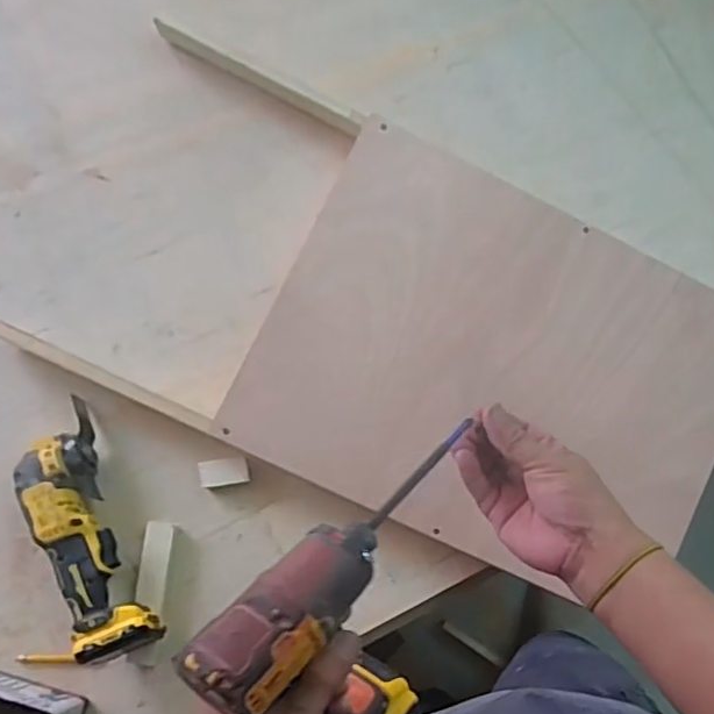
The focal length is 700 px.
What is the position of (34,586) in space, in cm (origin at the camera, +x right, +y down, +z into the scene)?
(-37.9, 28.9, 90.4)

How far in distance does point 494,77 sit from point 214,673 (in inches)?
37.12

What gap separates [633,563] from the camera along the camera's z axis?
0.421 meters

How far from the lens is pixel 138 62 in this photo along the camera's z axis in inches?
42.56

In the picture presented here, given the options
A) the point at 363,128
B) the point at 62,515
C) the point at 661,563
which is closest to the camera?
the point at 661,563

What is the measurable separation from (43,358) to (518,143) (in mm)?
673

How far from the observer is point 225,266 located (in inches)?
39.63

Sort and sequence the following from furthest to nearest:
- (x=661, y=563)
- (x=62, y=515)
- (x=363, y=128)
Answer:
(x=363, y=128)
(x=62, y=515)
(x=661, y=563)

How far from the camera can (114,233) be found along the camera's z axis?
3.380 ft

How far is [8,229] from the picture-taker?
1.038 meters

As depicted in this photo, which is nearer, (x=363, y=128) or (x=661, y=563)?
(x=661, y=563)

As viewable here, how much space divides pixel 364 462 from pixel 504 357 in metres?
0.226

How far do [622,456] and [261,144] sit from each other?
2.012ft

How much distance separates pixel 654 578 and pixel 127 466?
2.295 ft

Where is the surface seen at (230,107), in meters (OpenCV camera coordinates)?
(-0.140, -0.294, 1.059)

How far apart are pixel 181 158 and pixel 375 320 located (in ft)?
1.083

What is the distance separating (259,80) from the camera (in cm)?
106.8

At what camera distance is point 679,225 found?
3.250ft

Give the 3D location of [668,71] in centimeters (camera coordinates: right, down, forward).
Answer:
(45.1, -39.1, 105.6)

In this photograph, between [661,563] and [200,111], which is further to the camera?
[200,111]

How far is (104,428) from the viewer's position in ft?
3.118

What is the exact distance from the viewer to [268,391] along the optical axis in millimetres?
900
